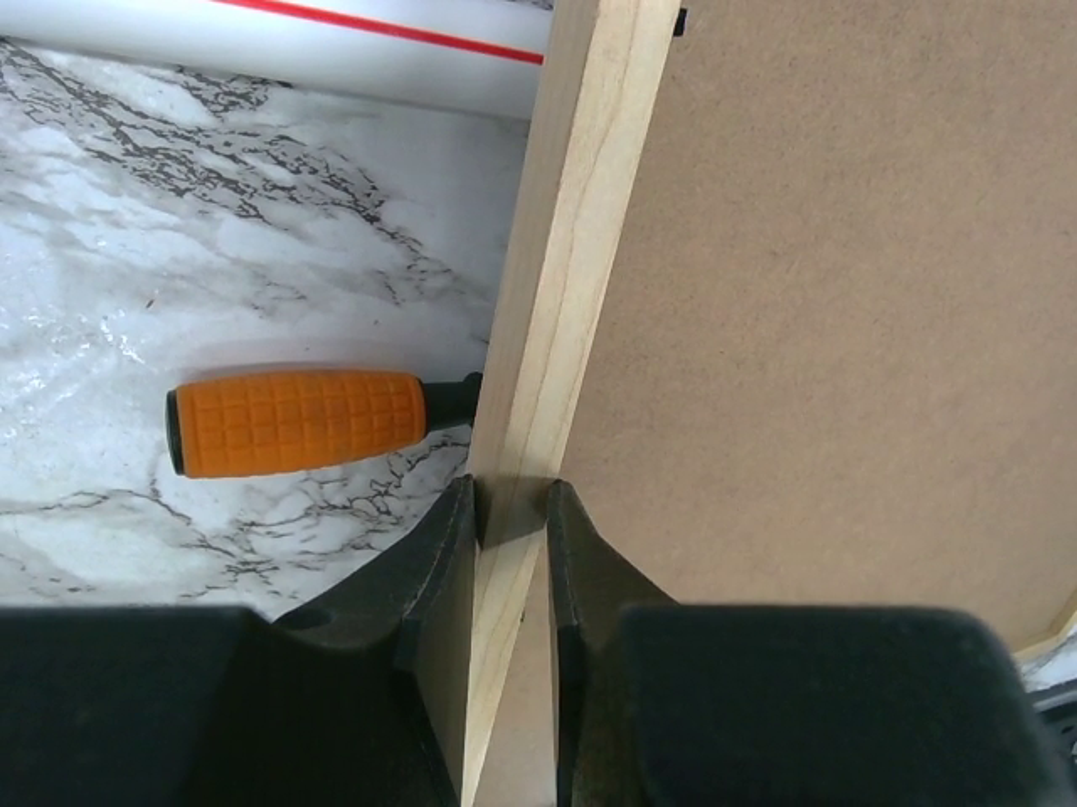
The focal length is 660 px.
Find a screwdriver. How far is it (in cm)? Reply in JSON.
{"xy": [256, 424], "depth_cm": 16.3}
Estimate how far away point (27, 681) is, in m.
0.03
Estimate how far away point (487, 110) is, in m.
0.16
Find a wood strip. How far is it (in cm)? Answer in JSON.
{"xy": [608, 49], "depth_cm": 10.9}
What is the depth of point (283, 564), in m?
0.21
